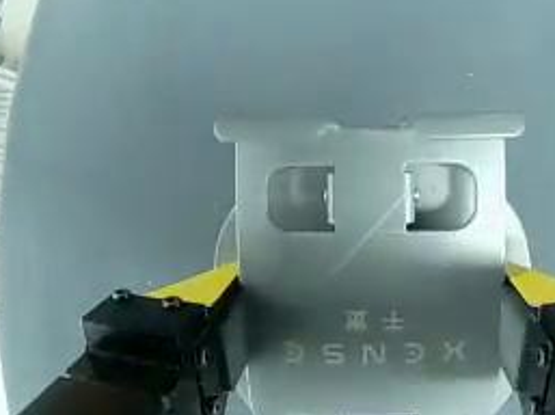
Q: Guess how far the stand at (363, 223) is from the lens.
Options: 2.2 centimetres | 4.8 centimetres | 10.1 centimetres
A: 10.1 centimetres
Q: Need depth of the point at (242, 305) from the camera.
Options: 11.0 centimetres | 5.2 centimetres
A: 11.0 centimetres
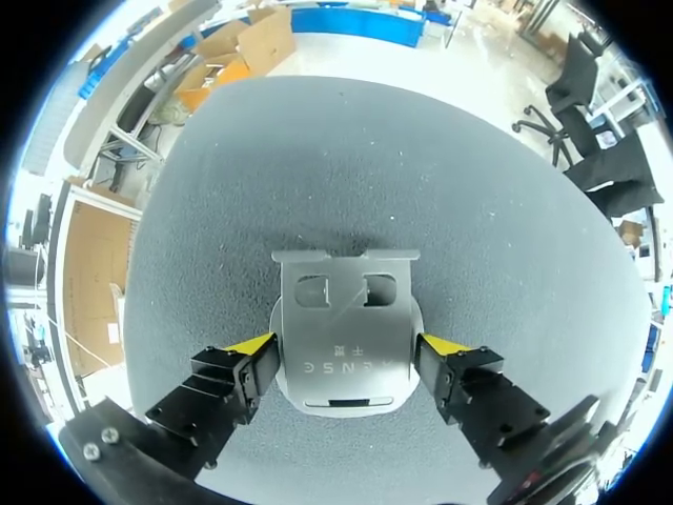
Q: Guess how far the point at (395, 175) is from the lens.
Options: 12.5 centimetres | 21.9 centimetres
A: 12.5 centimetres
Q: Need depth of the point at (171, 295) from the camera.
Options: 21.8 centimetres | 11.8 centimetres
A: 11.8 centimetres
